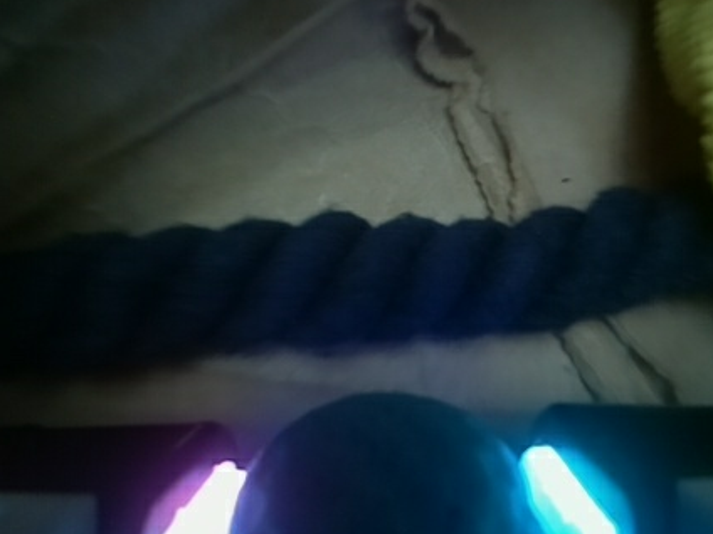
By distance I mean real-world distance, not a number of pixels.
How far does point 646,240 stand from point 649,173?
0.021 meters

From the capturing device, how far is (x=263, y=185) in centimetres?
9.4

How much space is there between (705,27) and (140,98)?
0.286 ft

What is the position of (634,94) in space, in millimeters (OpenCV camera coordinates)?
(50, -31, 96)

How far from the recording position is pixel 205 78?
94 mm

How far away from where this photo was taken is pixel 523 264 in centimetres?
8.3

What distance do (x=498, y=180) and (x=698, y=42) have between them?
0.117 ft

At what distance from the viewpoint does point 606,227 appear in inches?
3.24

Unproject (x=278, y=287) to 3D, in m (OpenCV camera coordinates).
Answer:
(-0.011, 0.003, 0.078)

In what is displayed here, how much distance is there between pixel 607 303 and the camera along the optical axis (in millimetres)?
84

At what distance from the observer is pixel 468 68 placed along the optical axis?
0.316ft

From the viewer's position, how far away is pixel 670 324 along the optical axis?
9.4 centimetres

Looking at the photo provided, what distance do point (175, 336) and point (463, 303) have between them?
0.042 m

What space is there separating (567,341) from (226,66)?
0.075m

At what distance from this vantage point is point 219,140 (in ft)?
0.311

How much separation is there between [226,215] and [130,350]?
0.027 m

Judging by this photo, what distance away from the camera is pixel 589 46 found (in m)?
0.097

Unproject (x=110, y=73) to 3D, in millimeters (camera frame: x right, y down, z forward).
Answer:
(-41, -33, 91)
